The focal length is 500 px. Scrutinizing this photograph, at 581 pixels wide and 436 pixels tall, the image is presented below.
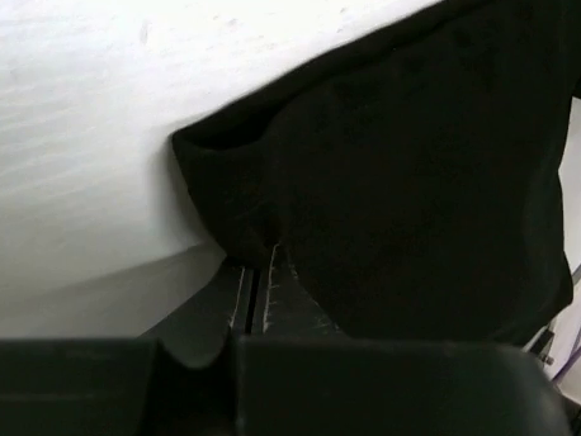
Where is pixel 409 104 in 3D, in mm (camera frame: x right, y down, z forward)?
(42, -41, 178)

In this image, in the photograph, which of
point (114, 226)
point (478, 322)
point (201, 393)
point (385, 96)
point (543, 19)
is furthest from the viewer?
point (478, 322)

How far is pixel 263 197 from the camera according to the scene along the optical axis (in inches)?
5.41

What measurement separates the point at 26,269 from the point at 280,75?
3.11 inches

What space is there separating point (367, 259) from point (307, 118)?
6.8cm

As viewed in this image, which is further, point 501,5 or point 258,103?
point 501,5

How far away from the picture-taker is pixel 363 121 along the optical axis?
162 mm

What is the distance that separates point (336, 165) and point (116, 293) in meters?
0.078

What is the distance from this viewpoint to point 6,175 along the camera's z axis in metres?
0.092

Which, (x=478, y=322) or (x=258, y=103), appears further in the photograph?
(x=478, y=322)

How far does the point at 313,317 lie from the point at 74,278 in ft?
0.187

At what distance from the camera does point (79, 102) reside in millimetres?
97

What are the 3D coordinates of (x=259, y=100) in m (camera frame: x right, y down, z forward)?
(-0.008, -0.031, 0.131)

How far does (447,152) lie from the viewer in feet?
0.682

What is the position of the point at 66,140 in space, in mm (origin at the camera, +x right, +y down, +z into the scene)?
(-45, -16, 98)

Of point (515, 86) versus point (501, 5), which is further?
point (515, 86)

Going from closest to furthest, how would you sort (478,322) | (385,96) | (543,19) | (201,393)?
(201,393)
(385,96)
(543,19)
(478,322)

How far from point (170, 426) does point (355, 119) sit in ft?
0.417

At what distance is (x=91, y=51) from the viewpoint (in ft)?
0.311

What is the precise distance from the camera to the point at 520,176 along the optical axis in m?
0.270

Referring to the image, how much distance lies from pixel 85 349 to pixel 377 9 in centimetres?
14.8

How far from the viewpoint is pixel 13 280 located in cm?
10.1

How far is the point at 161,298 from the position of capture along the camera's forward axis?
0.437 feet
